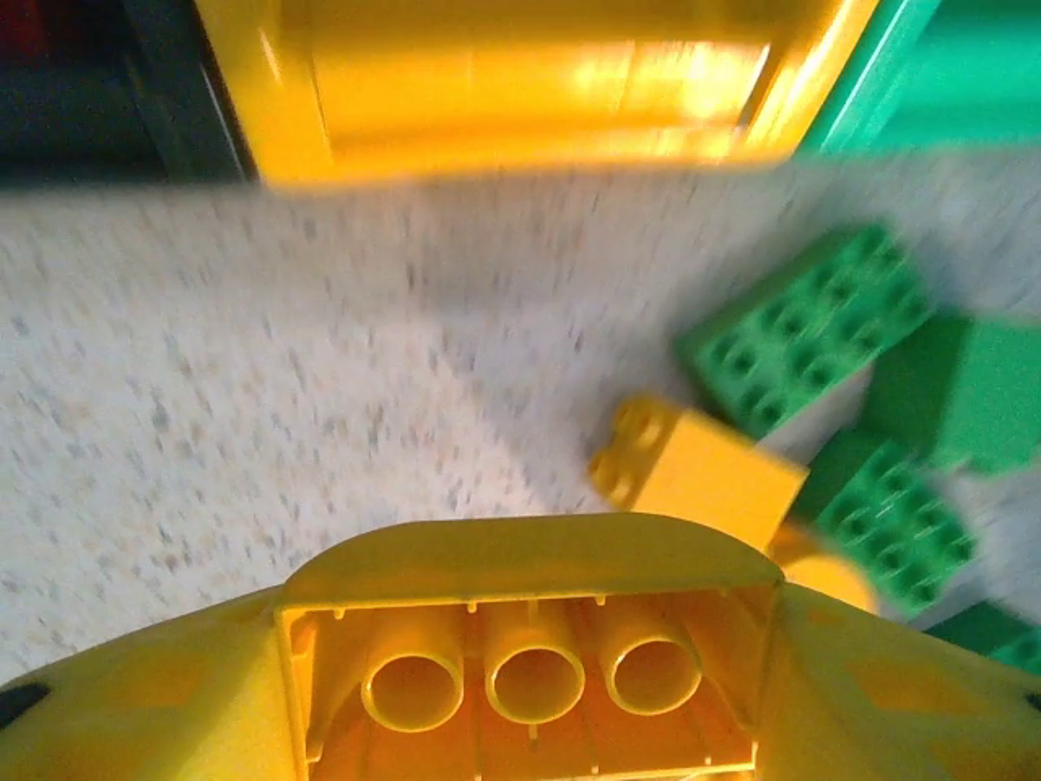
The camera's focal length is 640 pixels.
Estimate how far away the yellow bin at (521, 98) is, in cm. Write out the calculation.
Physical size ≈ 12.0 cm
Edge pixels: (226, 93), (828, 93)
Size in pixels = 828 - 226 = 602 px
Depth = focal length · physical size / size in pixels = 640 · 12.0 / 602 = 12.8 cm
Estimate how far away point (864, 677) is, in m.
0.065
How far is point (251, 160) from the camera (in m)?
0.125
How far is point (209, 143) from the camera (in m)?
0.120
